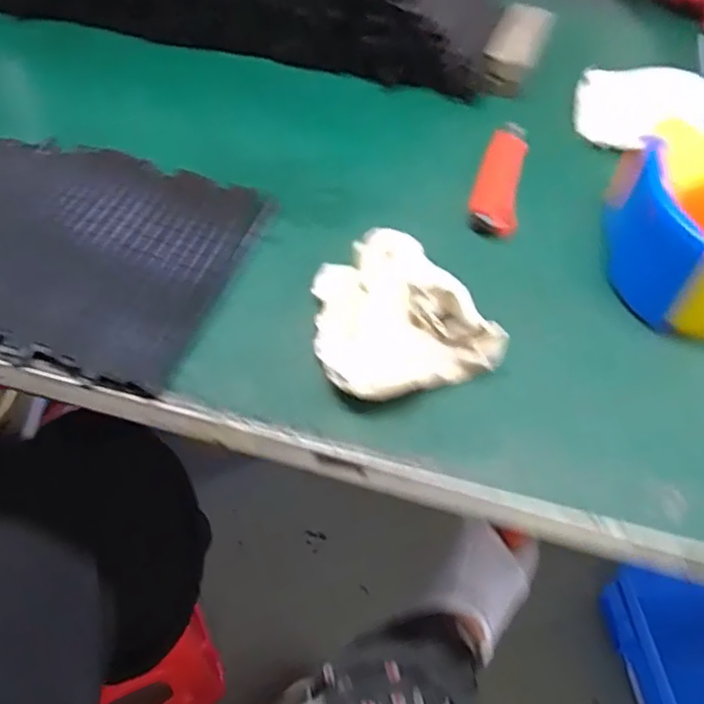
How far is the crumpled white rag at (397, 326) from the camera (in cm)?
33.1
